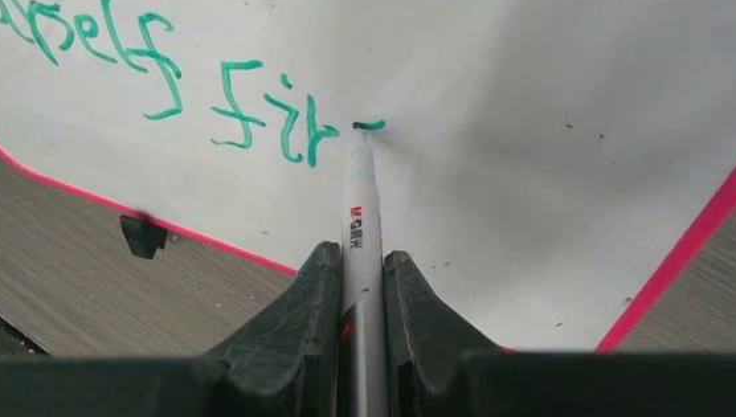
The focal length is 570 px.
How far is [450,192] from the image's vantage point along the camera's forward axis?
195 millimetres

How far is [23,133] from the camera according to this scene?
30.0 centimetres

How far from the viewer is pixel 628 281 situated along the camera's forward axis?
19.6 cm

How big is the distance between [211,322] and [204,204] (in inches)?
4.15

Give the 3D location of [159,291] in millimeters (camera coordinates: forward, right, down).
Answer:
(364, -131, 52)

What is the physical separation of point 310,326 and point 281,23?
9.9 centimetres

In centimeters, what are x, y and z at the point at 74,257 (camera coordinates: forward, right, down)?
(37.8, -19.2, 3.2)

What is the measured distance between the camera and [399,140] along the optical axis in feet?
0.598

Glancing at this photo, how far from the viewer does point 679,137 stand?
0.454 ft

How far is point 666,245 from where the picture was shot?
173mm

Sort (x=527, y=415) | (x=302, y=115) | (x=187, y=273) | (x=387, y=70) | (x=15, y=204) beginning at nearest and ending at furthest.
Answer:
(x=527, y=415) < (x=387, y=70) < (x=302, y=115) < (x=187, y=273) < (x=15, y=204)

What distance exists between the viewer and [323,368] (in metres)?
0.088

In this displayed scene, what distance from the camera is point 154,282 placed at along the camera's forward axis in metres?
0.364

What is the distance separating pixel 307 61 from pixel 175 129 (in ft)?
0.290

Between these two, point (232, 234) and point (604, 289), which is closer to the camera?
point (604, 289)

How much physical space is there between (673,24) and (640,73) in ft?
0.048

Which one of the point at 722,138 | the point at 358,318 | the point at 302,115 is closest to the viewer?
the point at 358,318

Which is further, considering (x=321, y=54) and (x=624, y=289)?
(x=624, y=289)

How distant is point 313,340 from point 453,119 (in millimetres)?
96

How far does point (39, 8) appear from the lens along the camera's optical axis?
0.664ft

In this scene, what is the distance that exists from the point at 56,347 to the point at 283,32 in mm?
331

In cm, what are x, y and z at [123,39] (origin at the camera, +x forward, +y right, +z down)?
(19.7, -8.4, -5.9)

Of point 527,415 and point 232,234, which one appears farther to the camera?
point 232,234
